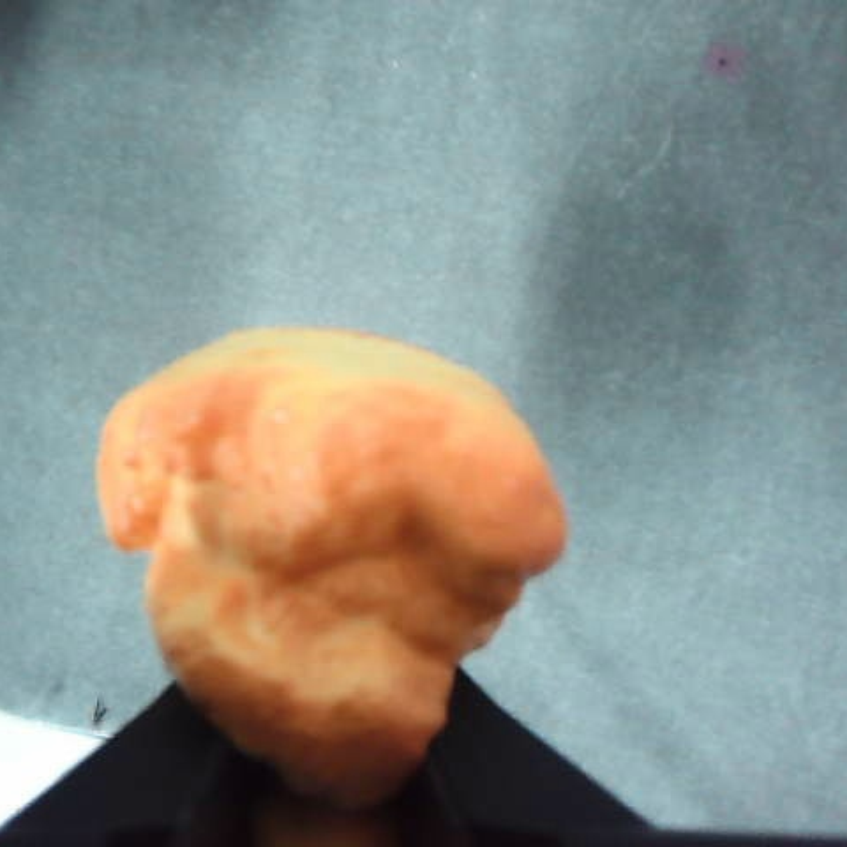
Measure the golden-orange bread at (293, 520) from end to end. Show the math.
Actual span ≈ 4.6 cm
Edge pixels: (117, 402), (481, 645)
Apparent span = √((481 - 117)² + (645 - 402)²) = 438 px
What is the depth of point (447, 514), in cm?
7.5
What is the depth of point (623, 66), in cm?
23.9
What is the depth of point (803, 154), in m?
0.230
